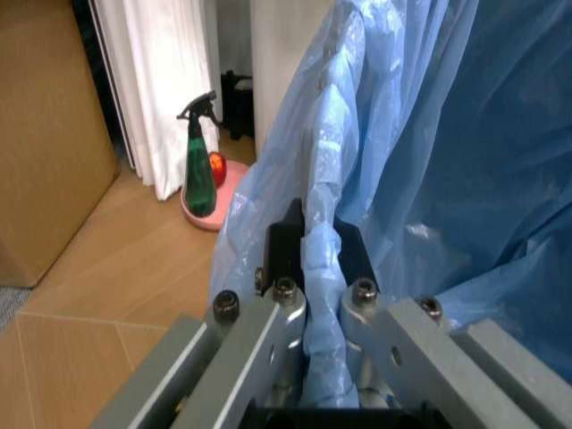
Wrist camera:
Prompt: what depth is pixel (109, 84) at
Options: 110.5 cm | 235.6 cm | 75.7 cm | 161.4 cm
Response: 75.7 cm

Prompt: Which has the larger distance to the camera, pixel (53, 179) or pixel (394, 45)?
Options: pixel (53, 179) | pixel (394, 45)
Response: pixel (53, 179)

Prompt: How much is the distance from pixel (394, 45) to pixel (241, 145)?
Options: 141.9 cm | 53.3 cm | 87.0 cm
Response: 87.0 cm

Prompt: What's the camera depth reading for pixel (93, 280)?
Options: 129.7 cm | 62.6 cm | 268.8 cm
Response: 62.6 cm

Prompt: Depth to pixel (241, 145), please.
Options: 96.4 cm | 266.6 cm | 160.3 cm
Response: 96.4 cm

